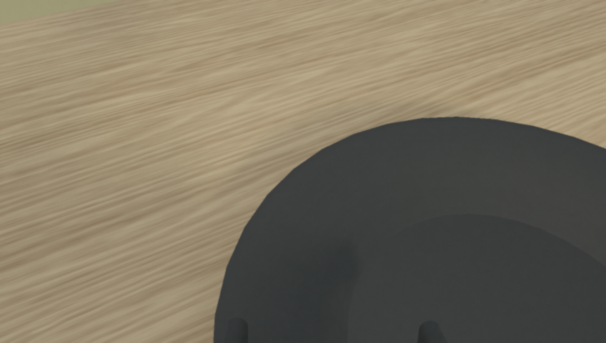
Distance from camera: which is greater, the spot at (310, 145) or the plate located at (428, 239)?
Checking the spot at (310, 145) against the plate located at (428, 239), the farther from the camera turns out to be the spot at (310, 145).
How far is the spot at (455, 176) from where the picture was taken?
The spot at (455, 176) has a depth from the camera of 6.9 inches.
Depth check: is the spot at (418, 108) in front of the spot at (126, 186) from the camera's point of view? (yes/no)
no
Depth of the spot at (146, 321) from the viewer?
Looking through the camera, the spot at (146, 321) is about 5.6 inches away.
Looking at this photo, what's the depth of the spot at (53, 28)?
The estimated depth of the spot at (53, 28) from the camera is 10.8 inches.
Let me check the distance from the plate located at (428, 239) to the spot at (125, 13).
The Euclidean distance from the plate located at (428, 239) to the spot at (125, 13) measures 9.6 inches.
